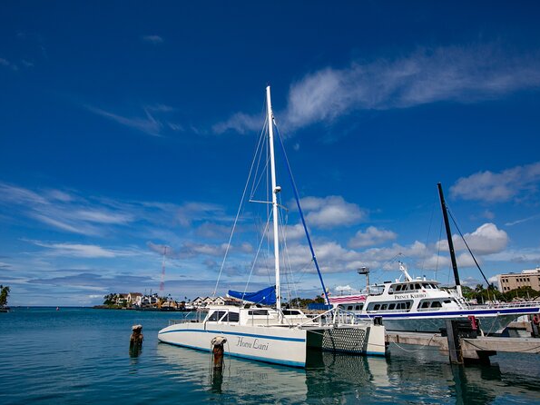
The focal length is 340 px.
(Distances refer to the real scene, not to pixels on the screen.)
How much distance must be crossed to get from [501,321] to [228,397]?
65.4 ft

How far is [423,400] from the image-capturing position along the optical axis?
11202 millimetres

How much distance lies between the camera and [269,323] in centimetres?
1847

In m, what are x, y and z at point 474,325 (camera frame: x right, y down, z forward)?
(10.52, 6.39, 17.20)

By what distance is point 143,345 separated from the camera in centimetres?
2611

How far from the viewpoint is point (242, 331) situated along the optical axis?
18008 mm

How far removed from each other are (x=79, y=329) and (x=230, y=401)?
1584 inches

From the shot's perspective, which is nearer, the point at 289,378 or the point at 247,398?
the point at 247,398

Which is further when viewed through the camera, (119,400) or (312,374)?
(312,374)

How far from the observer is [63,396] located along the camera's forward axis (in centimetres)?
1184

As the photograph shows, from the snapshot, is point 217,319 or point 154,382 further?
point 217,319

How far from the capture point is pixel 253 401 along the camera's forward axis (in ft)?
36.9

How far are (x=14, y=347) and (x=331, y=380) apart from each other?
23.8 metres

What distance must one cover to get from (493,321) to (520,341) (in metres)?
9.88

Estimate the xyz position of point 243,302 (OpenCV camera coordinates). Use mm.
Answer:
(-1624, 6287, 20855)

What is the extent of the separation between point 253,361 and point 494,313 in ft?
54.8

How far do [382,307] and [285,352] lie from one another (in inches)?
676

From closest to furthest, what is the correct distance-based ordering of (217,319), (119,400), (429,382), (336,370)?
(119,400) → (429,382) → (336,370) → (217,319)

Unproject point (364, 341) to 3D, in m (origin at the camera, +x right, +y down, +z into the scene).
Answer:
(5.39, 8.00, 19.09)

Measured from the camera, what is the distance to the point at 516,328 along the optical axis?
3260 cm

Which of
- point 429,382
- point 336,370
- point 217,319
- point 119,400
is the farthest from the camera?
point 217,319

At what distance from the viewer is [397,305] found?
28.9 m

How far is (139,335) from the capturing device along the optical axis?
23738 mm
